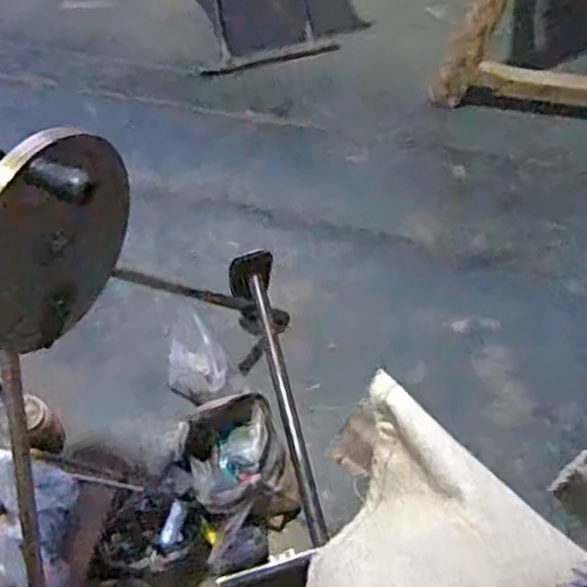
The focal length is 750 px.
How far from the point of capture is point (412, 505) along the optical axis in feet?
1.529

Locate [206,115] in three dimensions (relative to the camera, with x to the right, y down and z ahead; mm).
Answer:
(-130, -259, 1115)

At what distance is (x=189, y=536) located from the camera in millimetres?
763

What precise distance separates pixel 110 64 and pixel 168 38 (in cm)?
10.4

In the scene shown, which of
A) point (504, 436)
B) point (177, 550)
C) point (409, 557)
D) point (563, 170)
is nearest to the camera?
point (409, 557)

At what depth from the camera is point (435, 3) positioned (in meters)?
1.302

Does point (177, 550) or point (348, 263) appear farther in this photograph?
point (348, 263)

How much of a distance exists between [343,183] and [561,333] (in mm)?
354

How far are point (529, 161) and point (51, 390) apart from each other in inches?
29.09

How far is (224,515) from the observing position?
2.552 feet

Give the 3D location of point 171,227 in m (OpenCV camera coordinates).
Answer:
(-0.164, -0.085, 0.996)

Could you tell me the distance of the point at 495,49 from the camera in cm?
110.4

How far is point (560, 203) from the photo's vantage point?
3.553 feet

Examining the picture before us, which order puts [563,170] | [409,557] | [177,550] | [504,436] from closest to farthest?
[409,557] → [177,550] → [504,436] → [563,170]

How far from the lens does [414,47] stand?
4.104 ft

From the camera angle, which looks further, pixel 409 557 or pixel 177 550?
pixel 177 550

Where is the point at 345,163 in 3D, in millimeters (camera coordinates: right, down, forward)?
(74, -185, 1098)

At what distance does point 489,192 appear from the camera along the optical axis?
1078 millimetres

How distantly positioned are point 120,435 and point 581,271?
64.0cm

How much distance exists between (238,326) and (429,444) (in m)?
0.503

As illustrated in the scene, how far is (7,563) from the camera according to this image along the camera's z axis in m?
0.680

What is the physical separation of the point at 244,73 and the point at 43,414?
645 millimetres

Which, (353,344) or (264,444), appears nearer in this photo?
(264,444)
